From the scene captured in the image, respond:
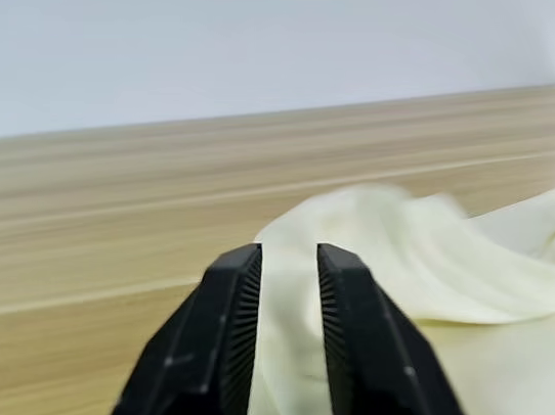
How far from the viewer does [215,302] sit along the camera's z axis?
0.212ft

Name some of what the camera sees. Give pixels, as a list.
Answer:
- cloth (402, 256)

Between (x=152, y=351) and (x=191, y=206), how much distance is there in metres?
0.237

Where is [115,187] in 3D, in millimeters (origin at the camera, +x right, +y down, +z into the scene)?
(-171, -21, 333)

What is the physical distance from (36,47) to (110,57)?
0.085 metres

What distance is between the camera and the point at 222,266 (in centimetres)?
7.6

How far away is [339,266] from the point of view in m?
0.076

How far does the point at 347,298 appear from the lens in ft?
0.214

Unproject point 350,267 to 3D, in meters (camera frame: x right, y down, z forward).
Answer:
(0.018, 0.015, 0.075)

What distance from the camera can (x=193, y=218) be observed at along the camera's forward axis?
10.71 inches

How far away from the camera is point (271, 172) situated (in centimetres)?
34.1

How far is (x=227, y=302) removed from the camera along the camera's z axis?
0.212ft

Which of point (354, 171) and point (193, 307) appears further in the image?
point (354, 171)

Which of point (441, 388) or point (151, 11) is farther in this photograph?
point (151, 11)

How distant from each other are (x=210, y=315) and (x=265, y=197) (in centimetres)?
23.6

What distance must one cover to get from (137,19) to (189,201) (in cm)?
27.3

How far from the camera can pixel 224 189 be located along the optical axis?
1.029 ft
